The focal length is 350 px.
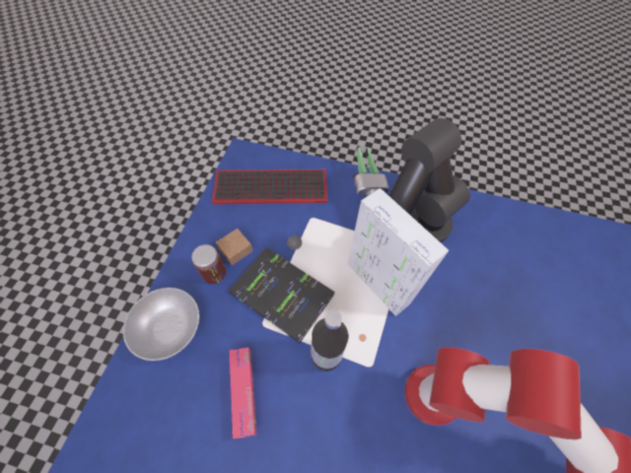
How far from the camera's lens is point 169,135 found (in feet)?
7.266

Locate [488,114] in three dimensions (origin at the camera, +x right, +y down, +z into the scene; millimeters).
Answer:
(1155, -813, 2354)

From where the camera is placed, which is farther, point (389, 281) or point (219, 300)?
point (219, 300)

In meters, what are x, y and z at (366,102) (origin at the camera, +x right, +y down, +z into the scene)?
(0.345, -0.908, 2.396)

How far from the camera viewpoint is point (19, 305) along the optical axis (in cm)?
164.4

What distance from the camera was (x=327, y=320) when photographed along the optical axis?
61.3 cm

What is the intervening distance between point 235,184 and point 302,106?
1.439 metres

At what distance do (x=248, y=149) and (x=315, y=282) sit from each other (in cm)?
55.2

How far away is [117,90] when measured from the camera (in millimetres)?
2426

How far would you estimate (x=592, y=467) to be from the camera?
0.584m

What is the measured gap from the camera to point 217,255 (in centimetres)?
89.6

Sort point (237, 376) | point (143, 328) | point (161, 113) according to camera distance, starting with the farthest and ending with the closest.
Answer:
point (161, 113) → point (143, 328) → point (237, 376)

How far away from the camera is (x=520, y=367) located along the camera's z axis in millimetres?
562

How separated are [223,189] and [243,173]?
0.276 feet

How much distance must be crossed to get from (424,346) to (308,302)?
0.315 meters

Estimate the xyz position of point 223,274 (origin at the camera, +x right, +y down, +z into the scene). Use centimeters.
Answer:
(-25.0, 10.3, 95.5)

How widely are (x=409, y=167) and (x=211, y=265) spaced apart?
550 millimetres

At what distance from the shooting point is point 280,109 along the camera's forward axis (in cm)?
234.9

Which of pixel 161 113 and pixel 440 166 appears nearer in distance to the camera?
pixel 440 166

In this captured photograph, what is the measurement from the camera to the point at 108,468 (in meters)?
0.750

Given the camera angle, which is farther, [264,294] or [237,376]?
[264,294]

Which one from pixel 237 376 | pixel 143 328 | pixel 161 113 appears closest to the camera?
pixel 237 376

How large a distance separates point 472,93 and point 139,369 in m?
2.584
